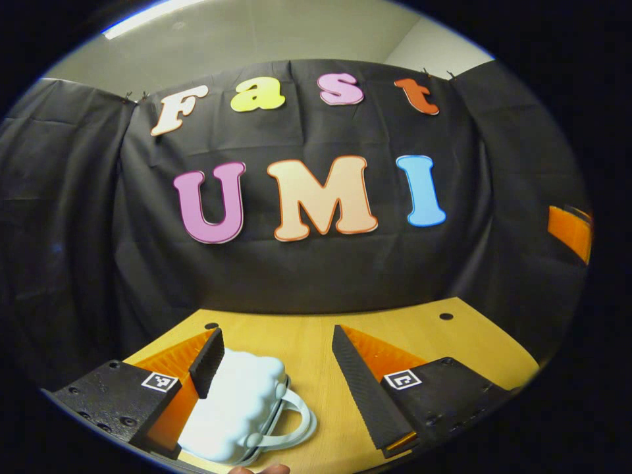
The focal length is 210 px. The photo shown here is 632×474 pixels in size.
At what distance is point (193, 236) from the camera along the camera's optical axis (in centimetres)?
61.8

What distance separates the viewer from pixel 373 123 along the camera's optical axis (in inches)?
23.73

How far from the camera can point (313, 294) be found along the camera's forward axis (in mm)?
685

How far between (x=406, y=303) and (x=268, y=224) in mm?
604

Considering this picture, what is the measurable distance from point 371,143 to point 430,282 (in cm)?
60.2

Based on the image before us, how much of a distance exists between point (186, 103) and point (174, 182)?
407mm

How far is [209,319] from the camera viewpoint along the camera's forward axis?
0.602 meters

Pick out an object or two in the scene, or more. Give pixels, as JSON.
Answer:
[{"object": "wooden worktop", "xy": [317, 342]}, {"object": "small pale blue suitcase", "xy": [238, 411]}]

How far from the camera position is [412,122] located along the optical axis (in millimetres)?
612

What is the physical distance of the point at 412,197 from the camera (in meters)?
0.654

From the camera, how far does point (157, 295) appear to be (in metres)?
0.648

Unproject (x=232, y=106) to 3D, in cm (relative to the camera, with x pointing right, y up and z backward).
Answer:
(-26.4, 52.1, -55.9)

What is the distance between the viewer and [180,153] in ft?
1.913

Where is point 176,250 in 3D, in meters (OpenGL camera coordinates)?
(-0.485, -0.053, -0.621)

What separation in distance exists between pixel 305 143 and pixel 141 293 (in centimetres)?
93.7
